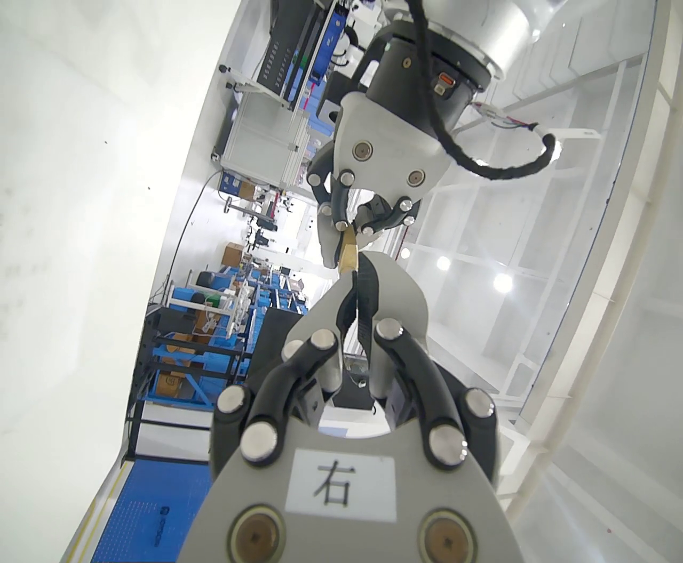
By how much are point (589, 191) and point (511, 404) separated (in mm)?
2697

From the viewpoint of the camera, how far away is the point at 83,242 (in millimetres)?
237

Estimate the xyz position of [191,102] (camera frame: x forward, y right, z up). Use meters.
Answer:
(0.364, -0.235, 0.248)

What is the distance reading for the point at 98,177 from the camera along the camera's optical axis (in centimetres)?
23.0

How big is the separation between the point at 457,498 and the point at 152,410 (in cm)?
384.9

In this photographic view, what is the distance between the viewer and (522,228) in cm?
350.2

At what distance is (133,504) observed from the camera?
2251 millimetres

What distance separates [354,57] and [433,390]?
4416 mm

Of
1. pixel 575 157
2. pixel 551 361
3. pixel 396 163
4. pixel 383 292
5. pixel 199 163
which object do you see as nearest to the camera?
pixel 383 292

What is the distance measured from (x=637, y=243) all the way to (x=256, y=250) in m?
5.724

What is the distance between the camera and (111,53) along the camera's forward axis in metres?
0.189

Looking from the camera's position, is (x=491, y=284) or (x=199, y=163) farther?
(x=491, y=284)

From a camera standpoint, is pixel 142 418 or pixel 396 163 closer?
pixel 396 163

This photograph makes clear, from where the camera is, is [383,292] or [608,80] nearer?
[383,292]

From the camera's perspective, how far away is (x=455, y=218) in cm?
456.2

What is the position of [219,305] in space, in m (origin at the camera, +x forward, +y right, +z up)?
(3.135, -1.599, -0.459)

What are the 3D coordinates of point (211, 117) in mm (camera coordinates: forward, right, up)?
(2368, -1312, 1445)

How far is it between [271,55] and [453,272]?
12.578ft

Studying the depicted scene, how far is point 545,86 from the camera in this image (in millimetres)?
3514

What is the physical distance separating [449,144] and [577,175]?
165.28 inches

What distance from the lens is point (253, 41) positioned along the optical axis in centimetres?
267.4

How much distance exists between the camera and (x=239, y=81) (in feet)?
8.761

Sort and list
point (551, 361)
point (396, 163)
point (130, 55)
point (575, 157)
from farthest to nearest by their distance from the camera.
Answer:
point (575, 157) → point (551, 361) → point (130, 55) → point (396, 163)
